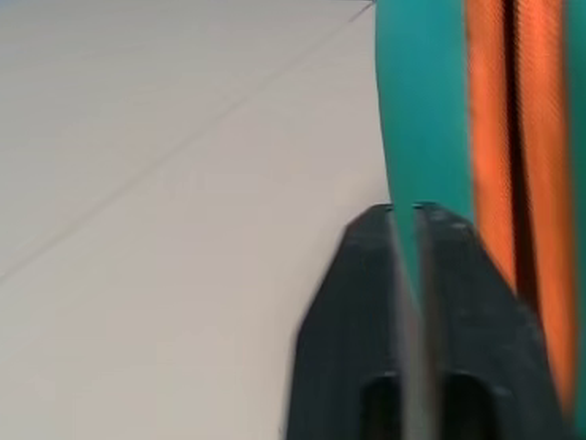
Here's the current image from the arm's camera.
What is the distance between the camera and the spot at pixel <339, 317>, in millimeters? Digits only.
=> 90
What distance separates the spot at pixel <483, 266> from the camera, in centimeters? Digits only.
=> 9.9
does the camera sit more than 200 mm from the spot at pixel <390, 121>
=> no
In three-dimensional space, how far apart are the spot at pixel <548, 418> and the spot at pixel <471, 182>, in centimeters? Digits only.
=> 9.4
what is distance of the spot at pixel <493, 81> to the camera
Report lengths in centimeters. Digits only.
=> 14.9
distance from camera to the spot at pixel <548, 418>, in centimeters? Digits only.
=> 7.1
